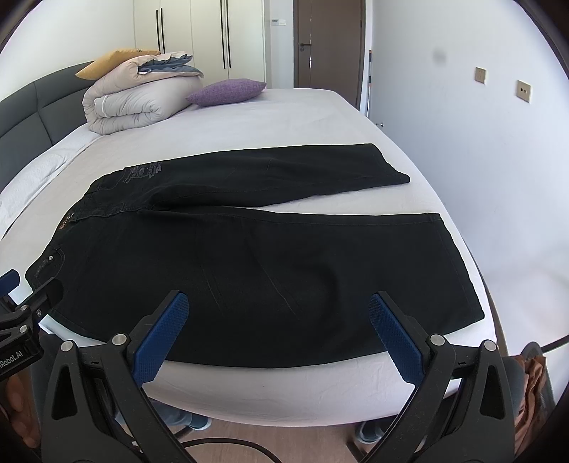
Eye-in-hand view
Input: I want to know how far the point at (390,126) is from the camera. Use m.
Output: 1.62
Input: Work out how far the point at (464,177) is from the camera's viewpoint. Use m.
Output: 0.89
Input: What depth does the camera see the point at (211,64) at, in m?
Output: 1.94
Input: Which lies at a shorter distance from the camera: the point at (390,114) or the point at (405,100)?
Output: point at (405,100)
Input: What's the camera's distance to the point at (418,161), in m?
Output: 1.32
